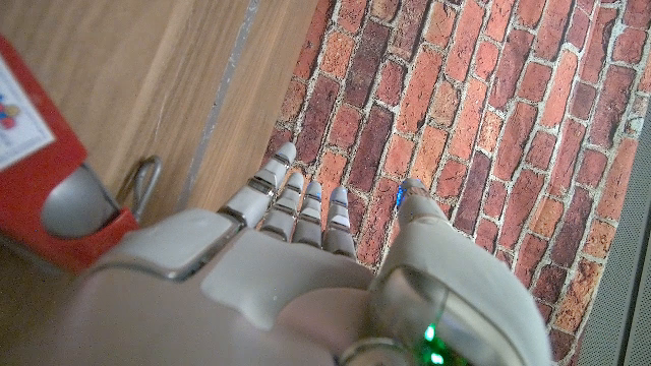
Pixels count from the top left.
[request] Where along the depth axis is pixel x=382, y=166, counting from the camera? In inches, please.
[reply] 20.7 inches
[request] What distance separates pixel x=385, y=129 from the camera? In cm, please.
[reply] 52.3 centimeters
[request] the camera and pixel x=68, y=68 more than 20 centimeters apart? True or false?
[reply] false
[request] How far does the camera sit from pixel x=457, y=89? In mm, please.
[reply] 535 millimeters
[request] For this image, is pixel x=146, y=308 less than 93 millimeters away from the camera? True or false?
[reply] true
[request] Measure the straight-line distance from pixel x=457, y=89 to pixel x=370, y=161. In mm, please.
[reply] 260 millimeters
